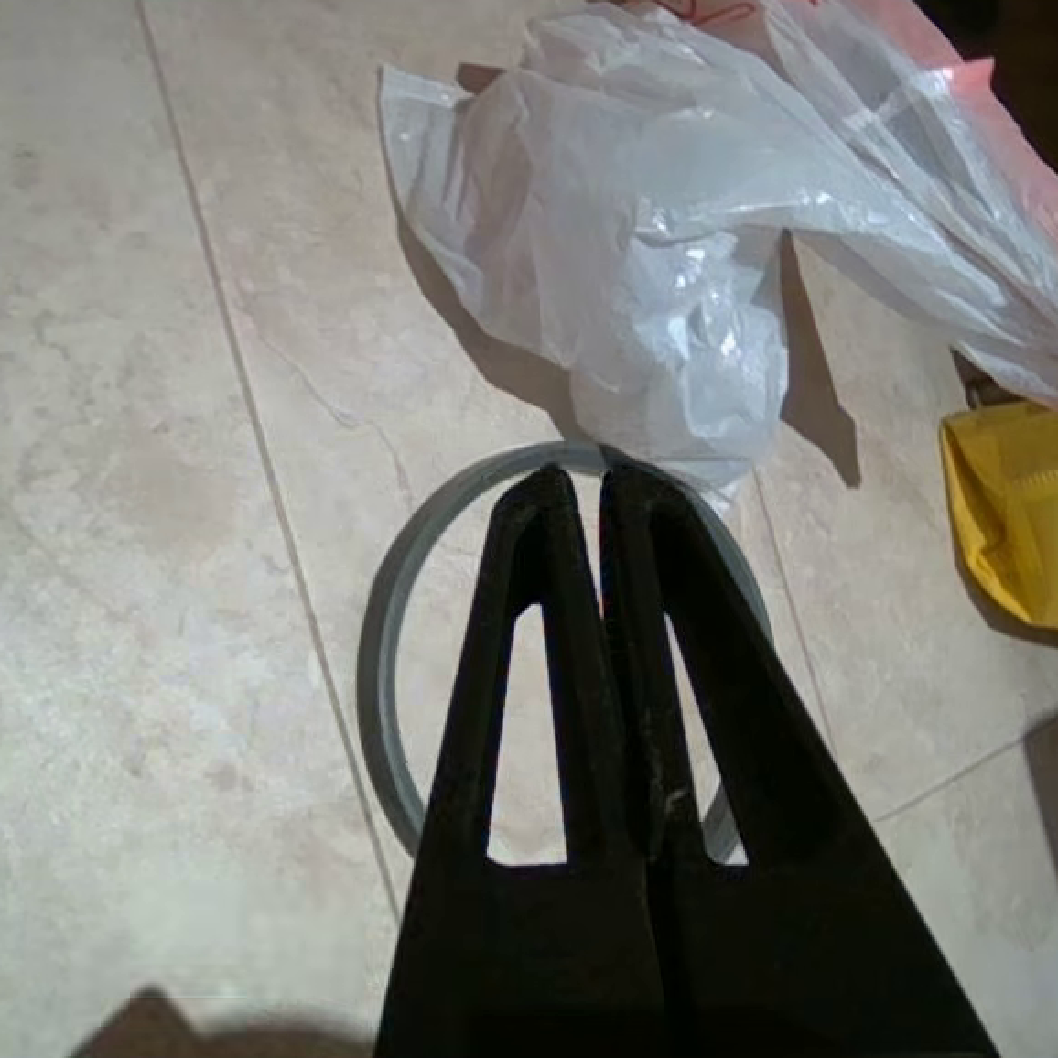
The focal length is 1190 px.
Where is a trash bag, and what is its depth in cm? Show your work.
Pixel: (696, 125)
Edge pixels: (573, 407), (993, 103)
Apparent size = √((993 − 573)² + (407 − 103)²) = 518 px
Physical size ≈ 24.0 cm
Distance = focal length × physical size / apparent size = 1190 × 24.0 / 518 = 55.1 cm
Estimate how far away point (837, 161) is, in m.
0.529
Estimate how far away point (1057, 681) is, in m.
0.831
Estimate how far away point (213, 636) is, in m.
0.527
